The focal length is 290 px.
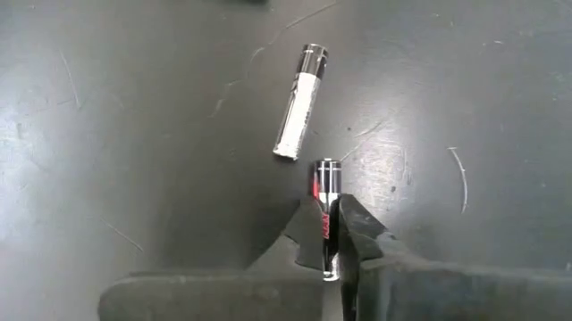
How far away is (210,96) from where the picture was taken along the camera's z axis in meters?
0.094

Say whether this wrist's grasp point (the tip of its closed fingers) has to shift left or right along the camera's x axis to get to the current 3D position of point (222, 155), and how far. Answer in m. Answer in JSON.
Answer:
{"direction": "left", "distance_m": 0.031}

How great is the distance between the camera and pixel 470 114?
96mm

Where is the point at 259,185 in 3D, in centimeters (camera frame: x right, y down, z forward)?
(-0.9, 0.7, 9.3)

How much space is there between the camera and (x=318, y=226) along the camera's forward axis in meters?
0.080

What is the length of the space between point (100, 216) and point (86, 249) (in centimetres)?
1.1

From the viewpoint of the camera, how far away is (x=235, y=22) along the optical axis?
0.096 metres

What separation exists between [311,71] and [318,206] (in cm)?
4.4

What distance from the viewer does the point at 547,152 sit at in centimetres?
9.8

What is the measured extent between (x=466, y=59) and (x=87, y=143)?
0.128 m

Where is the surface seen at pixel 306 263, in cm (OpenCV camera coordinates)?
(0.4, 2.1, 6.1)

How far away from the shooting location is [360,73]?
0.096 m

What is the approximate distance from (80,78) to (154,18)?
3.0 centimetres

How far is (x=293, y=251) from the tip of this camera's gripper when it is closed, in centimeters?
4.4

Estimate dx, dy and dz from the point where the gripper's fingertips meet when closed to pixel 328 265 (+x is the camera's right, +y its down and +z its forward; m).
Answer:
(0.002, 0.014, -0.019)

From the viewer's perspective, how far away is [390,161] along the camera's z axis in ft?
0.311

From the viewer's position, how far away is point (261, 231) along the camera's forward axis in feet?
0.306

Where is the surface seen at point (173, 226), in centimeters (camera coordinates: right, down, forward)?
(-3.6, 2.0, 9.1)

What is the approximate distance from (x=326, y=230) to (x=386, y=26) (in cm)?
7.2

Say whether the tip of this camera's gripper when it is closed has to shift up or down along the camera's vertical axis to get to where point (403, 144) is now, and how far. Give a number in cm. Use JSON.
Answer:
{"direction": "up", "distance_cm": 2.4}

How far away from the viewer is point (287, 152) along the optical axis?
9.3 cm
